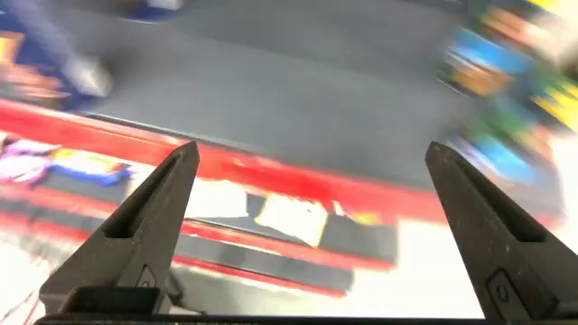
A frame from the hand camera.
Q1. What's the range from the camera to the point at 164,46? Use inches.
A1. It's 13.8 inches away.

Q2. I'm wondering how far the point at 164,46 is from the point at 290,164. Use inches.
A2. I get 8.3 inches.

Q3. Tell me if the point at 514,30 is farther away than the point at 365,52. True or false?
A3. false

